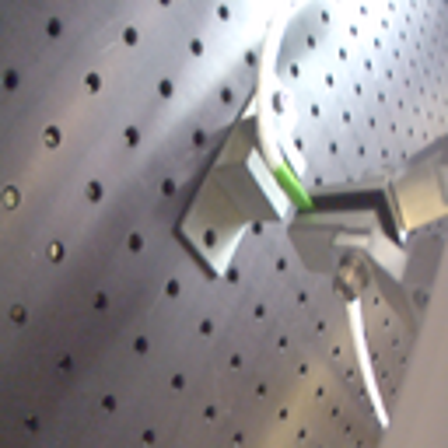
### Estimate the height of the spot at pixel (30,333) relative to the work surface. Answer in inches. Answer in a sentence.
Relative to the work surface, the height of the spot at pixel (30,333) is 0.0 inches.

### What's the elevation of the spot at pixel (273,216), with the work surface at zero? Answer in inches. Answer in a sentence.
The spot at pixel (273,216) is 1.0 inches above the work surface.

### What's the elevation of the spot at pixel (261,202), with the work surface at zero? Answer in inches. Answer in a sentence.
The spot at pixel (261,202) is 0.9 inches above the work surface.

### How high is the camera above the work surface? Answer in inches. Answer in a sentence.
The camera is 5.9 inches above the work surface.

